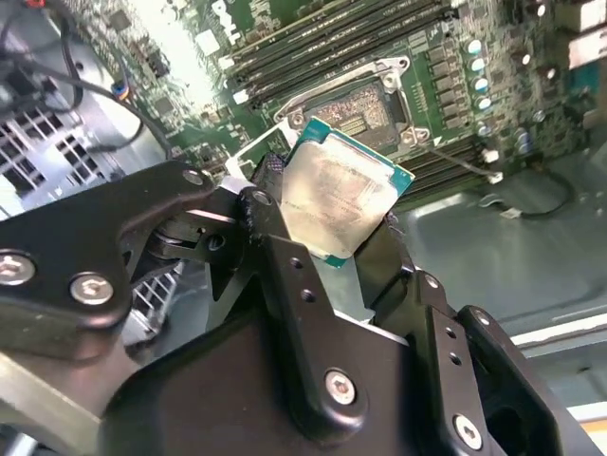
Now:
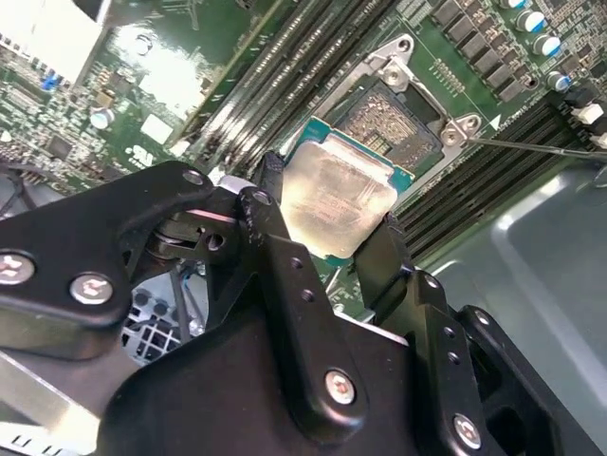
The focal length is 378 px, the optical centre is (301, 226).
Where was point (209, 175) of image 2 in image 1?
[236, 93]
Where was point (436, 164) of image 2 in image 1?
[390, 154]
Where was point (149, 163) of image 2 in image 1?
[187, 66]
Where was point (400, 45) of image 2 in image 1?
[401, 62]
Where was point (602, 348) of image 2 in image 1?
[450, 291]
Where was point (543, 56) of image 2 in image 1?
[478, 109]
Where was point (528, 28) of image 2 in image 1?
[476, 88]
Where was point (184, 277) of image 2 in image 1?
hidden
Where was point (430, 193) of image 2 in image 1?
hidden
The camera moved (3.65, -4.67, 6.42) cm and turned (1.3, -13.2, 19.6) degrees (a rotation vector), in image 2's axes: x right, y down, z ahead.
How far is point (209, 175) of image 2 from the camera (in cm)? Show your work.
In image 1: (236, 93)
Lens distortion: small
Corrected for the turn = (236, 93) rotated by (-1.3, 13.2, -19.6) degrees = (284, 120)
Parallax in x = 284 - 209 = 75 px
Pixels from centre = 284 - 301 = -17 px
Depth = (focal length · move right - pixels from centre · move ahead) / parallax = (378 · 3.65 - (-17) · 6.42) / 75 = (1379.7 - (-109.14)) / 75 = 1488.84 / 75 = 19.9 cm
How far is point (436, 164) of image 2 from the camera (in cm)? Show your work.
In image 1: (390, 154)
Lens distortion: small
Corrected for the turn = (390, 154) rotated by (-1.3, 13.2, -19.6) degrees = (455, 115)
Parallax in y = 115 - 164 = -49 px
Pixels from centre = 115 - 226 = -111 px
Depth = (focal length · move down - pixels from centre · move ahead) / parallax = (378 · (-4.67) - (-111) · 6.42) / (-49) = (-1765.26 - (-712.62)) / (-49) = -1052.64 / (-49) = 21.5 cm
